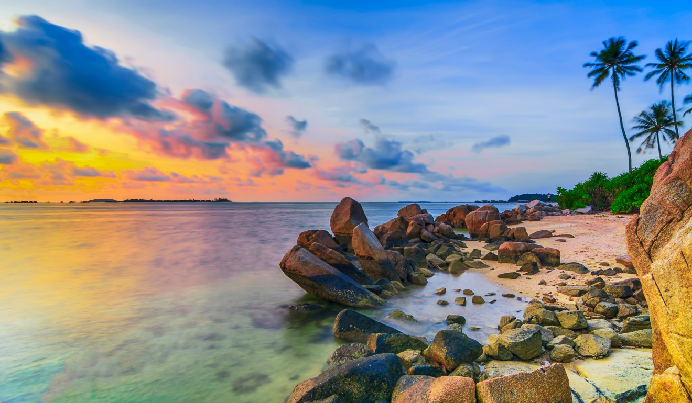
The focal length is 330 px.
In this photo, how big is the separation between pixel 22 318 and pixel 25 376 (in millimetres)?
3613

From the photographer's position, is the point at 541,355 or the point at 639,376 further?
the point at 541,355

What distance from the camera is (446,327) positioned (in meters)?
6.24

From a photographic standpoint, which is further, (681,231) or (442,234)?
(442,234)

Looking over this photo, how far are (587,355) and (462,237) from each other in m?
15.7

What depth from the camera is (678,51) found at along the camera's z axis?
3662 cm

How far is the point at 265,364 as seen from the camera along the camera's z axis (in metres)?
5.41

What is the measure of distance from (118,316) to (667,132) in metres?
59.4

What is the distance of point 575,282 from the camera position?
8.27m

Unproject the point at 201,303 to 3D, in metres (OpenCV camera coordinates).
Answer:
(-3.90, 2.74, 8.77)

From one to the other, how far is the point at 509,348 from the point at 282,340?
3992 mm

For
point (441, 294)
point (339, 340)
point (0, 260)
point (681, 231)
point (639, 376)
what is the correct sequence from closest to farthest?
point (681, 231) → point (639, 376) → point (339, 340) → point (441, 294) → point (0, 260)

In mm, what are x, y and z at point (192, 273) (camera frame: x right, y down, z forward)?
(-5893, 2781, 12500)

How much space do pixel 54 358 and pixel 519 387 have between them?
736 cm

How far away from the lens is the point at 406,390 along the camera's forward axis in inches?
140

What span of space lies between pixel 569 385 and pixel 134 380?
18.7 feet

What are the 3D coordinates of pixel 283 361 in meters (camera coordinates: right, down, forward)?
(-1.06, 2.70, 5.51)

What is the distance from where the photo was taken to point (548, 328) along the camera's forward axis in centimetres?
525

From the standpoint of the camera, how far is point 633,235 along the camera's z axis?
10.3 feet

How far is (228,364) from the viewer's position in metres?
5.41

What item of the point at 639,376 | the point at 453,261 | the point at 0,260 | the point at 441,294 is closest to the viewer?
the point at 639,376

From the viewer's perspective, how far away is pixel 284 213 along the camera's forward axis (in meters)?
67.2
